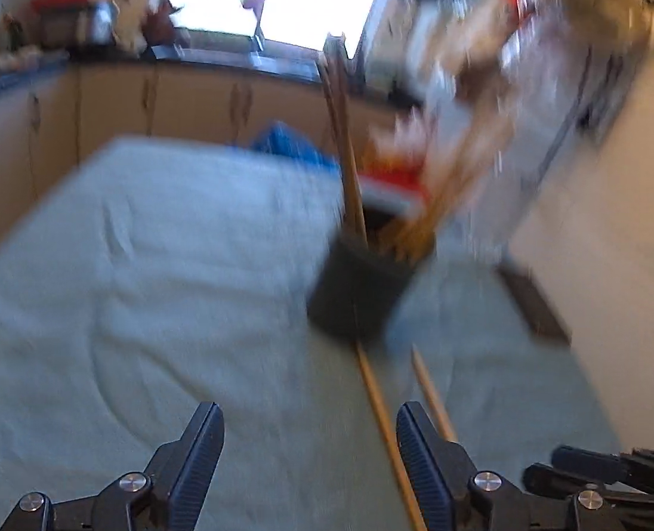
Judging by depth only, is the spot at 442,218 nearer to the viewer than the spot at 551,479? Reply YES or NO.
NO

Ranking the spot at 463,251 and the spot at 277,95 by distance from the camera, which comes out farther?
the spot at 277,95

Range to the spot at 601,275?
522 mm

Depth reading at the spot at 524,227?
754 mm

